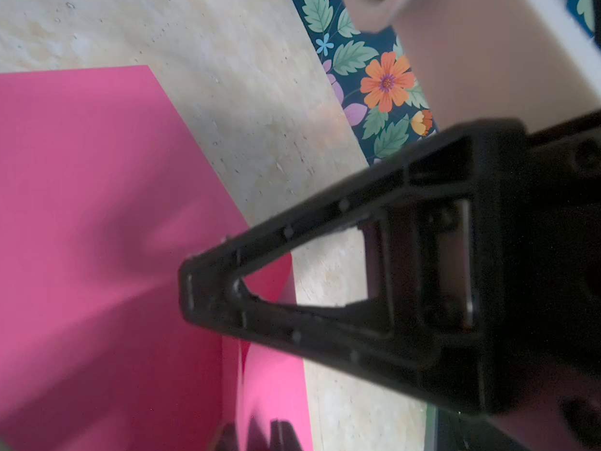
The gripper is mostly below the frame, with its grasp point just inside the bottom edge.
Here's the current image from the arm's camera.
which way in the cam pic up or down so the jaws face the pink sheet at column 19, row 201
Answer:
up
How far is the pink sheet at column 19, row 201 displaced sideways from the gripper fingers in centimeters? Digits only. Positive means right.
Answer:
-7.8
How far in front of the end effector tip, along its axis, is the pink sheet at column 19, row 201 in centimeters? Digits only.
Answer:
3.8
